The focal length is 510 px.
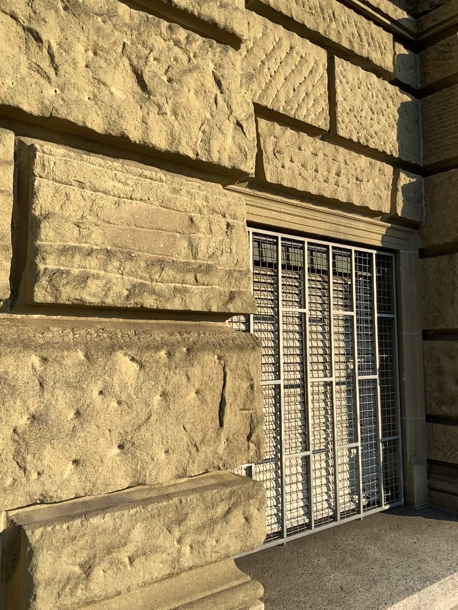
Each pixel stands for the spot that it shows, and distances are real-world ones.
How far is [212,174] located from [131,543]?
1.37 meters

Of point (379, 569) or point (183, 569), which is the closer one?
point (183, 569)

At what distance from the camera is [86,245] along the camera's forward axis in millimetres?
1415

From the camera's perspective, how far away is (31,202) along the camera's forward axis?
4.41ft

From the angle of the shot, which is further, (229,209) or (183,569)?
(229,209)

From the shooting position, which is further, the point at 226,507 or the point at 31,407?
the point at 226,507

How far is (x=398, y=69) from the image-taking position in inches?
123

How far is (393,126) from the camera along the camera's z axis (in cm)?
309

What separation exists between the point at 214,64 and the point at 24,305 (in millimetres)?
1050

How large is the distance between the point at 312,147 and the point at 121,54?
4.25 ft

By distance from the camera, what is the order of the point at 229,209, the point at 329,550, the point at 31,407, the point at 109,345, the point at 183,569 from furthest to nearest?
the point at 329,550 → the point at 229,209 → the point at 183,569 → the point at 109,345 → the point at 31,407

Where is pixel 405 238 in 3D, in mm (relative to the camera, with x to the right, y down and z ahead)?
(1092, -370, 3119)

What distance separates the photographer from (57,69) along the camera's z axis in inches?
55.2

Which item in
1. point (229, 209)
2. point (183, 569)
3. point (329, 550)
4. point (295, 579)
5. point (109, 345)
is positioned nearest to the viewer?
point (109, 345)

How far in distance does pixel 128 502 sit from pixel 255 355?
62 centimetres

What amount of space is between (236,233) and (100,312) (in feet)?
1.85

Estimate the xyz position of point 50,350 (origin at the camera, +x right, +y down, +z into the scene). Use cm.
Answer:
(-46, 13, 130)

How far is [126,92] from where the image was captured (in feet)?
5.01

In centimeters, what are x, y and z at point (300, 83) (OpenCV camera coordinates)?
(37, -109, 256)

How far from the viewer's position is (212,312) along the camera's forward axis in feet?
5.70

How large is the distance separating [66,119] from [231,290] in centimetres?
72

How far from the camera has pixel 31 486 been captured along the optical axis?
1.23 metres

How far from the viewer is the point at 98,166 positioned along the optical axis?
1488 mm
